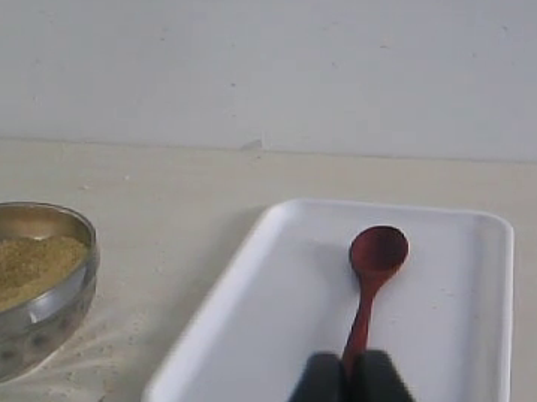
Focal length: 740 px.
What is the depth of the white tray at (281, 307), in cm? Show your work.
Real size ~ 19.7 cm
Opposite edges: (198, 312), (511, 345)
Size in the image = sqrt((511 - 198)**2 + (345 - 312)**2) = 315 px
Depth = focal length * real size / size in the image = 740 * 19.7 / 315 = 46.3 cm
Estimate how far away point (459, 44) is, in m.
0.638
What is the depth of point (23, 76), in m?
0.723
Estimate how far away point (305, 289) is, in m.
0.510
